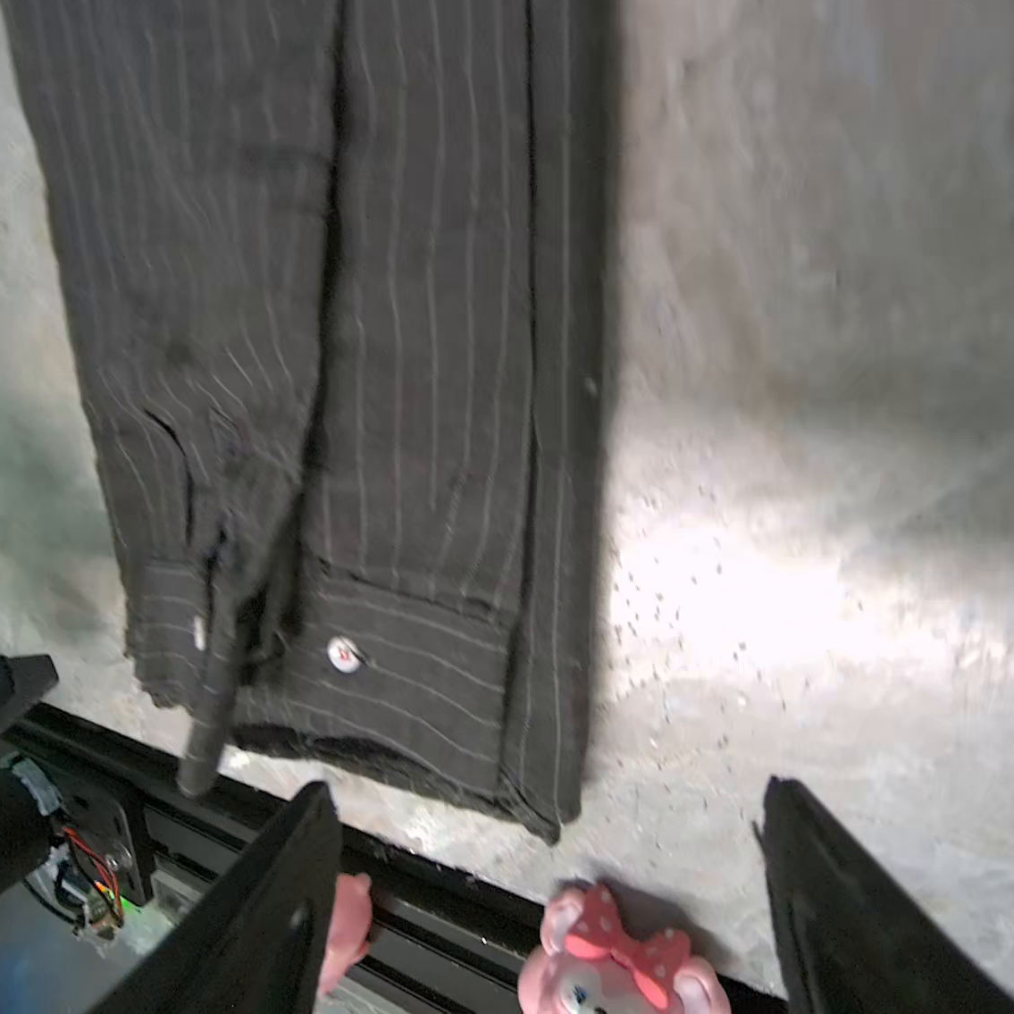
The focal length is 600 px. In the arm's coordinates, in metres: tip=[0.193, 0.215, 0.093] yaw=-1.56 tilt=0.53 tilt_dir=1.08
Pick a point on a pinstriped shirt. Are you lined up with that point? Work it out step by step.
Pinstriped shirt: at (317, 122)
Where the gripper would land: (678, 598)
Offset right in the picture ≈ -0.106 m
Offset up in the picture ≈ 0.123 m
Picture right, in the arm's axes = (cos(yaw), sin(yaw)) = (cos(-1.56), sin(-1.56)) = (0.011, -1.000)
Picture up, in the arm's axes = (-sin(yaw), cos(yaw)) = (1.000, 0.011)
Move = offset right × picture right + offset up × picture up = -0.106 × (0.011, -1.000) + 0.123 × (1.000, 0.011) = (0.122, 0.107) m
Target = tip + move = (0.193, 0.215) + (0.122, 0.107) = (0.315, 0.322) m
Distance to move = √(0.122² + 0.107²) = 0.162 m
Lined up (within 0.02 m)? 0.162 ≥ 0.02, so no
